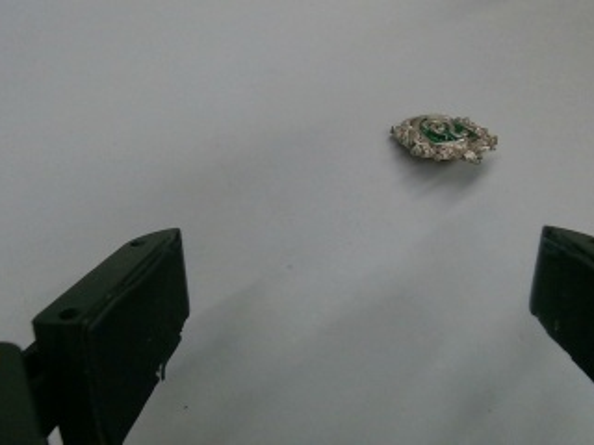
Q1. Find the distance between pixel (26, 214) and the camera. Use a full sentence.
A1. The z-distance from the camera to pixel (26, 214) is 13.6 centimeters.

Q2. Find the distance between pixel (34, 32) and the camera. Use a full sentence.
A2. The z-distance from the camera to pixel (34, 32) is 18.9 centimeters.

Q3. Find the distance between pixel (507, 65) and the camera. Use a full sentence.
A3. The z-distance from the camera to pixel (507, 65) is 18.2 centimeters.

